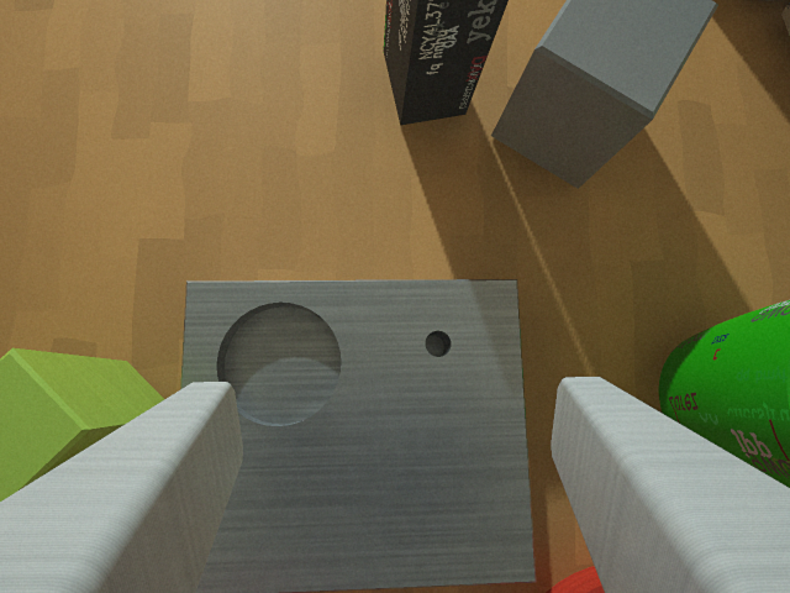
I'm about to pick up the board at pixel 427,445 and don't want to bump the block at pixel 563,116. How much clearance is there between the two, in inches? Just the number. 1.6
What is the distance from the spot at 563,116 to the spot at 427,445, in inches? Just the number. 3.7
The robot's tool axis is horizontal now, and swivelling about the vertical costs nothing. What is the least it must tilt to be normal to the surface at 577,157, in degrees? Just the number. 0
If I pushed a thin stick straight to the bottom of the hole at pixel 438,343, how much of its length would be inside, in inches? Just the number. 0.5
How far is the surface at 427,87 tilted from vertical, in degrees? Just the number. 0
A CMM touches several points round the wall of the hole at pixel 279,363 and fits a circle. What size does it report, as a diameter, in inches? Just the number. 1.3
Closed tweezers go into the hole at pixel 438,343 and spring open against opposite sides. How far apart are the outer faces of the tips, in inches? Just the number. 0.3
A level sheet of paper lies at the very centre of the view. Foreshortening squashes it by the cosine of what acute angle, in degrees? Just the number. 11
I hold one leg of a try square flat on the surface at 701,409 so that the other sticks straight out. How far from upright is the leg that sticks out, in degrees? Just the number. 84
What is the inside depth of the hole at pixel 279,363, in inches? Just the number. 0.3
